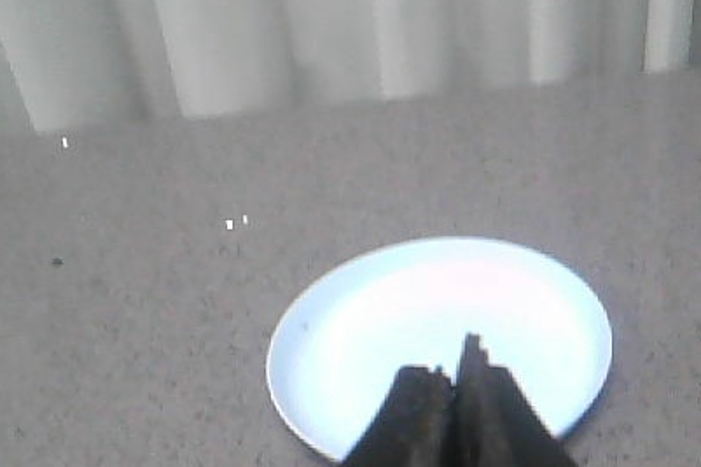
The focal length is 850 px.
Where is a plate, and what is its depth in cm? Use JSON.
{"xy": [399, 305], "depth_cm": 51.9}
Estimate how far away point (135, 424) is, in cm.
45.7
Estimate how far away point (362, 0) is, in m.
0.722
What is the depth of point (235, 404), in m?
0.463
